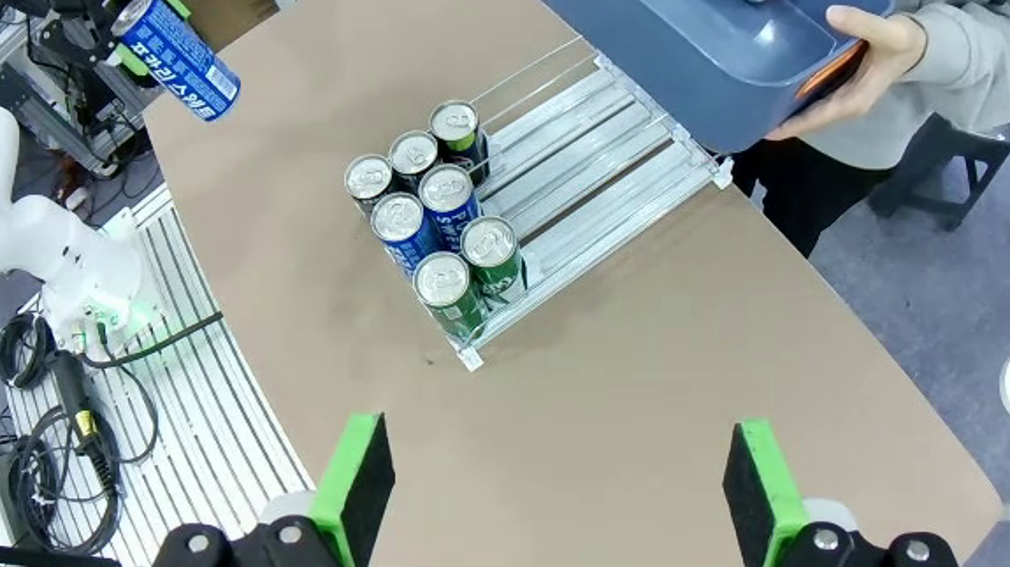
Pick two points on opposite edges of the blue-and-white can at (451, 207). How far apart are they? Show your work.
Actual size ≈ 4.7 cm
Edge pixels: (431, 217), (475, 196)
Apparent size = √((475 - 431)² + (217 - 196)²) = 49 px
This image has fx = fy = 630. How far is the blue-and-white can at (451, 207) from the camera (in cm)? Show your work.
Depth = focal length · actual size / apparent size = 630 · 4.7 / 49 = 60.4 cm
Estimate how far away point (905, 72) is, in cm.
43.8
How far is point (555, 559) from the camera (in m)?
0.589
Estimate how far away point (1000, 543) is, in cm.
127.8
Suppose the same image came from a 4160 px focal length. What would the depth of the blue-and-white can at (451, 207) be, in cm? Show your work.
Depth = focal length · actual size / apparent size = 4160 · 4.7 / 49 = 399.0 cm
